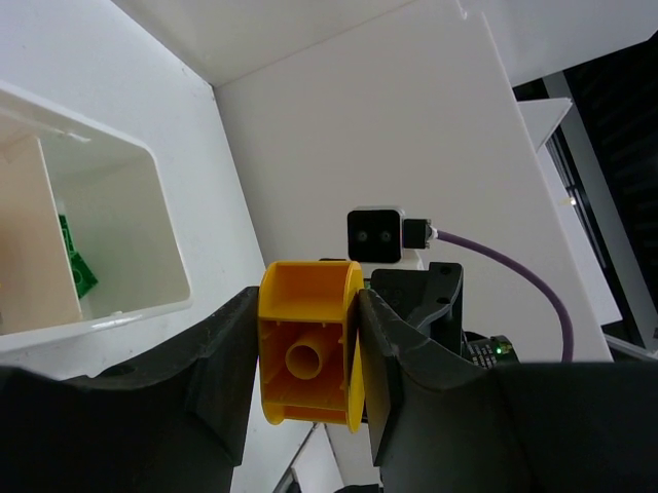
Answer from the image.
Nearer to camera: the point at (x=267, y=190), or the point at (x=613, y=228)?
=> The point at (x=267, y=190).
distance from camera to the point at (x=95, y=366) (cm)?
=> Approximately 32.7cm.
Camera-to-point at (x=337, y=74) range (cm)?
=> Approximately 80.5cm.
distance camera the point at (x=111, y=120)
I need it in cm.
=> Approximately 45.2cm.
Please report the distance between the lens and the point at (x=84, y=193). I need it in cm.
=> Approximately 33.7cm.
Looking at this photo, what's the depth of the point at (x=409, y=265) (cm)?
=> Approximately 30.4cm.
How far would I have to move to get from the point at (x=267, y=190) to the point at (x=95, y=366) in a straight line (cm)?
=> Approximately 55.2cm.
